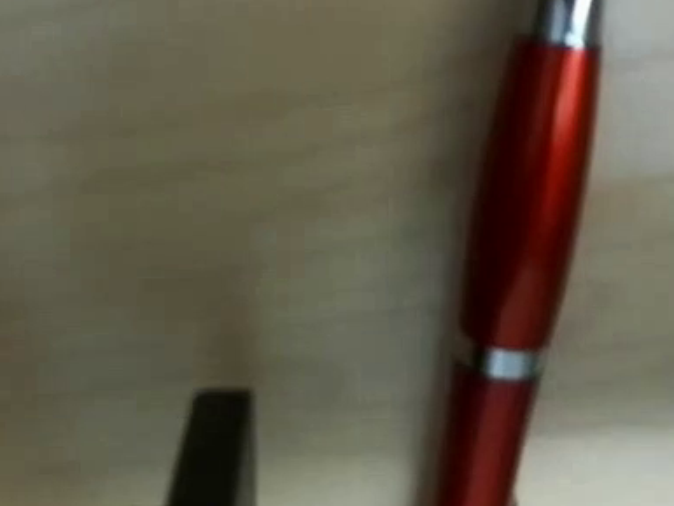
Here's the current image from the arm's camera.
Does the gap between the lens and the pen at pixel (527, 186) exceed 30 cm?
nope

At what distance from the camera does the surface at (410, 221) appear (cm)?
That's 16.2 cm.

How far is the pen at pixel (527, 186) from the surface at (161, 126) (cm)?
Straight line: 4.4 cm.

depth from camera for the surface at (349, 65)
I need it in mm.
About 153 mm.

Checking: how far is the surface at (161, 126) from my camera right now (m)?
Roughly 0.155 m from the viewpoint.

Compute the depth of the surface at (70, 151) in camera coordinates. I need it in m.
I'd say 0.155 m.

